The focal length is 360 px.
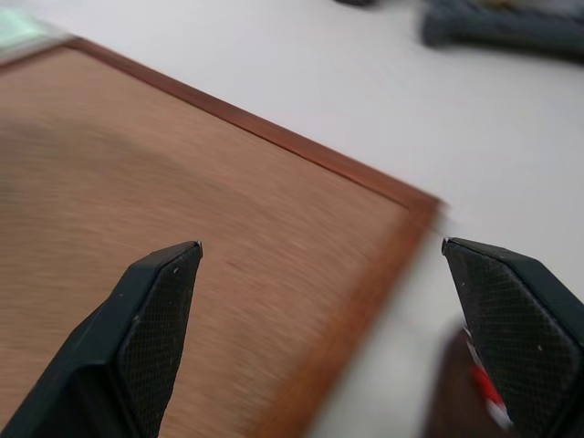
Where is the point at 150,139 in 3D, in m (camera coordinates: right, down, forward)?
(-0.095, -0.056, 0.250)

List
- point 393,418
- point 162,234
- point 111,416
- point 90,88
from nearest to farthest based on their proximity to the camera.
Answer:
point 111,416, point 393,418, point 162,234, point 90,88

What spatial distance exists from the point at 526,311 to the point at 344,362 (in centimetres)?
9.4

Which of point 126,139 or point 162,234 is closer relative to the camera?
point 162,234

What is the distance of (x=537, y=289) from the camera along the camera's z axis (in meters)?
0.068

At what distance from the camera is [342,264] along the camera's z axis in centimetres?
18.5

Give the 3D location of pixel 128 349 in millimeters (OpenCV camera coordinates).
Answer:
(-27, 22, 60)

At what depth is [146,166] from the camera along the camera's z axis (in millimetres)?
231

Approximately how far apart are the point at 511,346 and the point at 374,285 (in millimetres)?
101

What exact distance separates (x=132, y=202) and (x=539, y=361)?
0.667 feet

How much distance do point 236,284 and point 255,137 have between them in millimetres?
119

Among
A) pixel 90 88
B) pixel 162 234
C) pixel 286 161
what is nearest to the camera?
pixel 162 234

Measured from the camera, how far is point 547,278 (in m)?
0.071

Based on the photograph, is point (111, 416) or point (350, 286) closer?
point (111, 416)

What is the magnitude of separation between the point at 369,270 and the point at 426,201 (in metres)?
0.064

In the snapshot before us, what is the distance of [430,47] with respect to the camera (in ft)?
1.261

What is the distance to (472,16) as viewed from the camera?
1.188 feet

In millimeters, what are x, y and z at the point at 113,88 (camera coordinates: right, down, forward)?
(-143, -108, 295)

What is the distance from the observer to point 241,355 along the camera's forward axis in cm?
15.4

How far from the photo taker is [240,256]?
0.187 metres

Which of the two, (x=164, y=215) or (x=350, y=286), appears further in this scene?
(x=164, y=215)

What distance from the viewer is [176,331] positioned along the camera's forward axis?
0.083 metres

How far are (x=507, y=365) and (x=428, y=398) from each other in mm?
90
